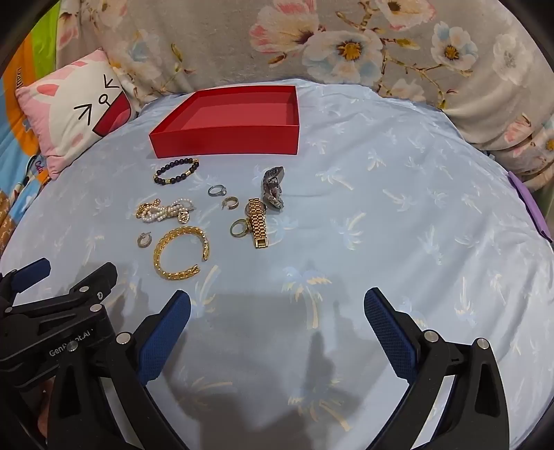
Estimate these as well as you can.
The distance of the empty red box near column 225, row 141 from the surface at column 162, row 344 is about 0.288 m.
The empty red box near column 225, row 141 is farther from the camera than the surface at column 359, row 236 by 0.081 m.
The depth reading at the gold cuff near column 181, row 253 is 0.195 m.
